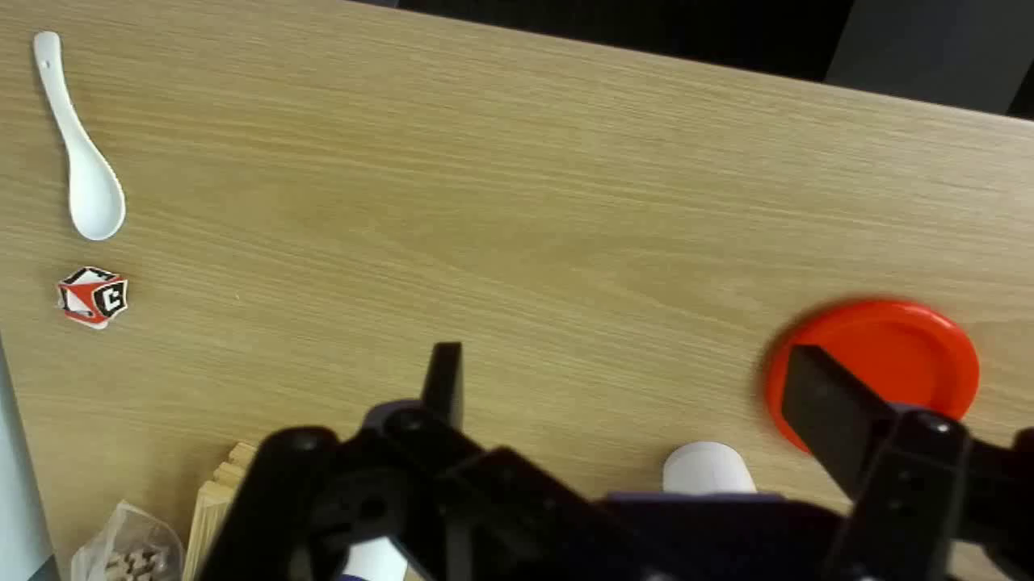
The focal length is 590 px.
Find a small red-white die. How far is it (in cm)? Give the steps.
Pixel: (92, 297)
Edge pixels: (82, 323), (102, 269)
Span in the image = √((102 − 82)² + (323 − 269)²) = 58 px
Actual span ≈ 4.4 cm
Distance = focal length × actual span ÷ span in the image = 590 × 4.4 ÷ 58 = 44.8 cm
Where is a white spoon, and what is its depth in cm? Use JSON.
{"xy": [92, 177], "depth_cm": 43.8}
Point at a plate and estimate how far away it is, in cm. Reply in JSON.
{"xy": [912, 355], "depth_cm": 41.3}
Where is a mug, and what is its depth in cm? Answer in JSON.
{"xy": [704, 467], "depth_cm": 43.8}
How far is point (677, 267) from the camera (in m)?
0.413
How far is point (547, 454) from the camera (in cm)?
49.3
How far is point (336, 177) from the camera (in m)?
0.419
